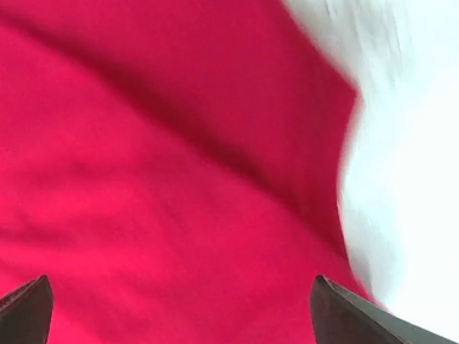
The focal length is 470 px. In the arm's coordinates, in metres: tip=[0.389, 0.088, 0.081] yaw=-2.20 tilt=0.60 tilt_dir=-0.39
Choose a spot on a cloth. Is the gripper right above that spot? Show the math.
Cloth: at (109, 118)
Where the gripper would land: (202, 233)
Gap right in the picture ≈ -0.041 m
Gap up in the picture ≈ 0.051 m
Picture right, in the arm's axes = (cos(yaw), sin(yaw)) = (cos(-2.20), sin(-2.20)) = (-0.589, -0.808)
Picture up, in the arm's axes = (-sin(yaw), cos(yaw)) = (0.808, -0.589)
Move = gap right × picture right + gap up × picture up = -0.041 × (-0.589, -0.808) + 0.051 × (0.808, -0.589) = (0.065, 0.003) m
New position = tip + move = (0.389, 0.088) + (0.065, 0.003) = (0.454, 0.091) m
Distance to move = √(0.065² + 0.003²) = 0.065 m
Lined up (within 0.02 m)? 0.065 ≥ 0.02, so no
